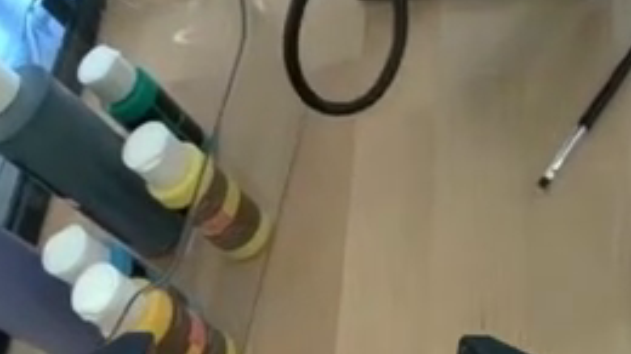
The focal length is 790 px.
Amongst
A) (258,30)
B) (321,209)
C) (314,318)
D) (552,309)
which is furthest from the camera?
(258,30)

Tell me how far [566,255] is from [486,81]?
4.57 inches

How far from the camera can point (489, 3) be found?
1.544ft

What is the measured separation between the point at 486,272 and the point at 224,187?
0.14 m

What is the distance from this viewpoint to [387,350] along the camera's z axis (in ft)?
1.25

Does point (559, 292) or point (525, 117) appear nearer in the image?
point (559, 292)

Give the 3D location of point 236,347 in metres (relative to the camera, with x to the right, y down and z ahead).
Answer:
(-0.043, 0.093, 0.418)

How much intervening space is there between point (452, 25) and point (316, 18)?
0.10 meters

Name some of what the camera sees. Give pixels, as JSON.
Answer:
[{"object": "clear container", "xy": [178, 56]}]

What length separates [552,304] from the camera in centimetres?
36.0

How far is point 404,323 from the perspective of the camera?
0.39m

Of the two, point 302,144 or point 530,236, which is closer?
point 530,236

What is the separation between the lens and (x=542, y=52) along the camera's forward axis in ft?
1.43

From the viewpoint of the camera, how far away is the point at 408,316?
386 mm

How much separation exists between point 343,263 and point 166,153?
0.11 meters

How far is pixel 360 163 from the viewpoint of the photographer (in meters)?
0.45

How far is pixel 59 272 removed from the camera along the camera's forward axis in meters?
0.36

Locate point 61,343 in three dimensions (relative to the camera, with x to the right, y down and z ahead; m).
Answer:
(-0.145, 0.095, 0.432)
